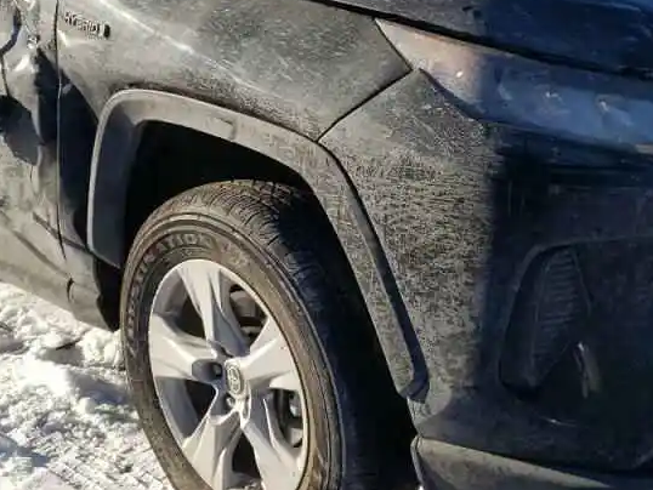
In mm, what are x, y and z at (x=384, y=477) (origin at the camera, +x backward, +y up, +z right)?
(-2448, -454, 114)

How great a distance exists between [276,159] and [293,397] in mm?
533

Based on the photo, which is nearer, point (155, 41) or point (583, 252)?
point (583, 252)

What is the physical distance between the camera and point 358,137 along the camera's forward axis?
2276mm

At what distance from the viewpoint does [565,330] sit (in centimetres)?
220

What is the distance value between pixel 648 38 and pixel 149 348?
133 centimetres

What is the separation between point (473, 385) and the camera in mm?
2240

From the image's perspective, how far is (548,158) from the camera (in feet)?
6.99

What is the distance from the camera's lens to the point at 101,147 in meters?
2.80

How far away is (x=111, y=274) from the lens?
3046 millimetres

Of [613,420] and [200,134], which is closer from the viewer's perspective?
[613,420]

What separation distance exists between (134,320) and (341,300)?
0.65 meters

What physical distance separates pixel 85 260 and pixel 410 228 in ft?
3.52

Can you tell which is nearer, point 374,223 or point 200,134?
point 374,223

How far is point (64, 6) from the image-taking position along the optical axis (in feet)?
9.31

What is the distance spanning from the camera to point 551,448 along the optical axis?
224 centimetres

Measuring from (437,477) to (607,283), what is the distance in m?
0.49

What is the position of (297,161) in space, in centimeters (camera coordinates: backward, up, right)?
(-237, 16, -6)

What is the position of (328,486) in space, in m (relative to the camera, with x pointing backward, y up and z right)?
(-2.46, -0.48, 0.00)

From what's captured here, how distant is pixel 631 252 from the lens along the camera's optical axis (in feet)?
6.99

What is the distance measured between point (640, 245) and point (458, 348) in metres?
0.38
